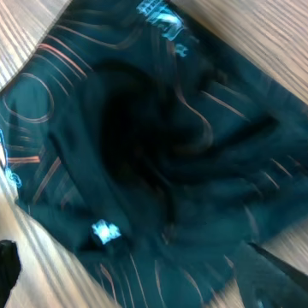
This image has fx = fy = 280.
How far away from the viewer does the jersey at column 180, row 154 sit?
19.8 centimetres
left or right to line up w/ the jersey at column 180, row 154?
right
